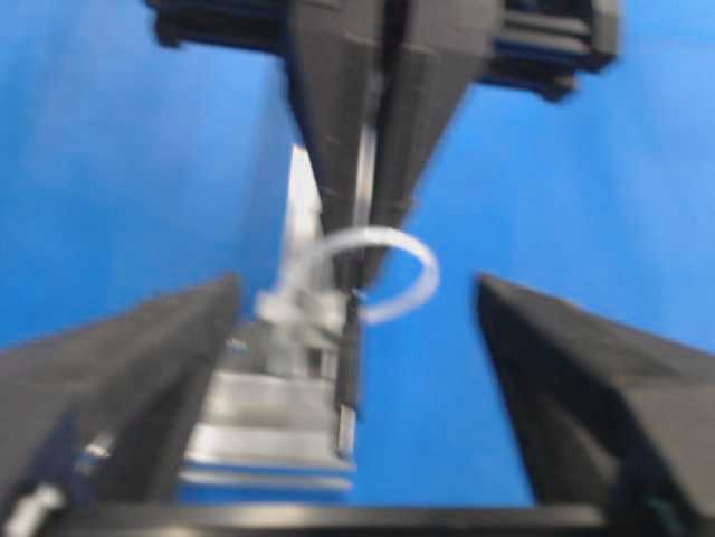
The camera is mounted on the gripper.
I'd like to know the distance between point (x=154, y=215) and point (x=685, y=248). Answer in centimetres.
Roughly 23.2cm

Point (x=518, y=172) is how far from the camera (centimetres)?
Roughly 33.2cm

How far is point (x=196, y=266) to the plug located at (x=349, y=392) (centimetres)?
Roughly 12.2cm

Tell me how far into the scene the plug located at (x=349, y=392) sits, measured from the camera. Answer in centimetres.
Roughly 19.1cm

